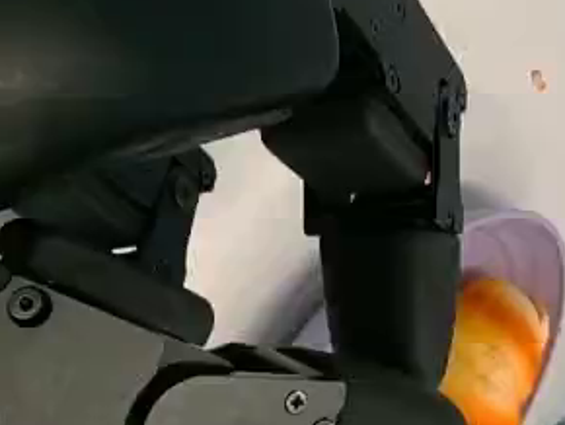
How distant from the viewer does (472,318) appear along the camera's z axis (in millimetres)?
299

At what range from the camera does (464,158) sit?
0.314m

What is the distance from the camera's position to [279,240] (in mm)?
252

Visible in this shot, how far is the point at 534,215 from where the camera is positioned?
0.316 meters

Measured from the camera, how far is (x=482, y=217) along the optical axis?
293mm

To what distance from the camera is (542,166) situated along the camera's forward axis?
36.7 centimetres

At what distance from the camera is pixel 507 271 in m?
0.349

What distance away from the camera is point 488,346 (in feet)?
0.962
